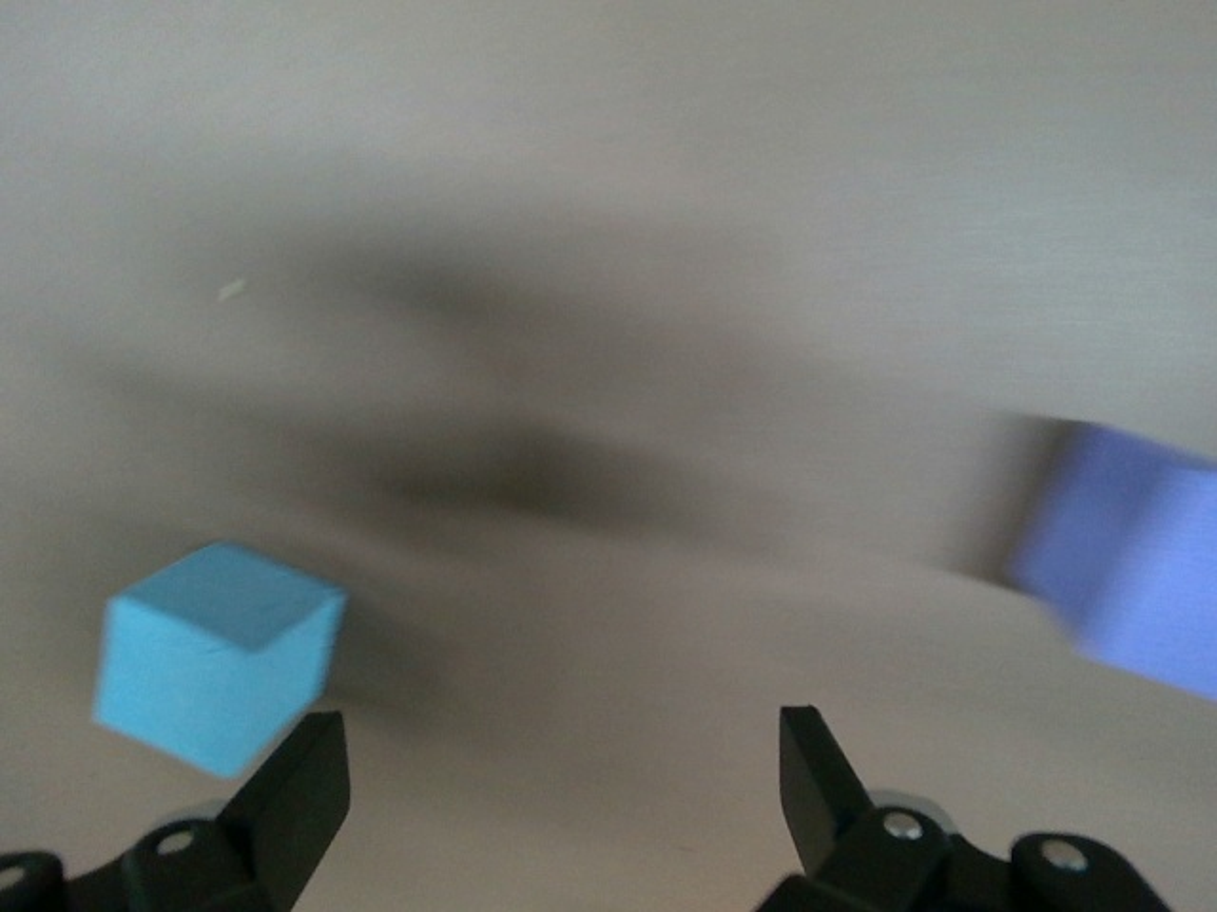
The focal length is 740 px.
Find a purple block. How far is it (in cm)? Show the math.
Location: (1134, 574)
Edge pixels: (1100, 662), (1171, 449)
Size in pixels = sqrt((1171 - 1100)**2 + (662 - 449)**2) = 225 px
Actual size ~ 6.3 cm
Distance = focal length * actual size / size in pixels = 740 * 6.3 / 225 = 20.7 cm
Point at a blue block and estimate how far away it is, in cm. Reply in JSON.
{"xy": [213, 654], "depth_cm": 26.9}
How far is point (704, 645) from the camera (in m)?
0.296
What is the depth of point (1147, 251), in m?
0.231
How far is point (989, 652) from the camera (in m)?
0.274
